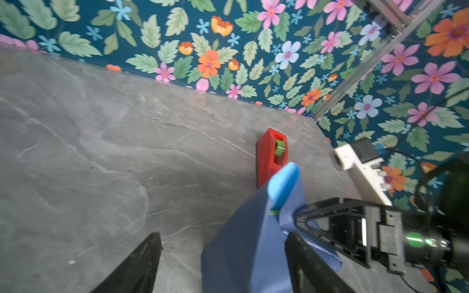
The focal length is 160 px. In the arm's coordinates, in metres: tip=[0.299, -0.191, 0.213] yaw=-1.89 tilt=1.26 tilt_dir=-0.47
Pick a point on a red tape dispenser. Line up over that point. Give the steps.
Red tape dispenser: at (272, 145)
Going straight down, the gripper lands at: (164, 286)
Gap right in the picture ≈ 0.194 m
Gap up in the picture ≈ 0.259 m
Picture right, in the arm's axes = (cos(yaw), sin(yaw)) = (cos(-1.89), sin(-1.89)) = (-0.314, -0.949)
Picture up, in the arm's axes = (-sin(yaw), cos(yaw)) = (0.949, -0.314)
Move = gap right × picture right + gap up × picture up = 0.194 × (-0.314, -0.949) + 0.259 × (0.949, -0.314) = (0.185, -0.265) m
Goal = tip + move = (0.299, -0.191) + (0.185, -0.265) = (0.484, -0.456) m
Distance to move = √(0.185² + (-0.265)²) = 0.323 m
Lined up before moving (within 0.02 m)? 0.323 ≥ 0.02, so no
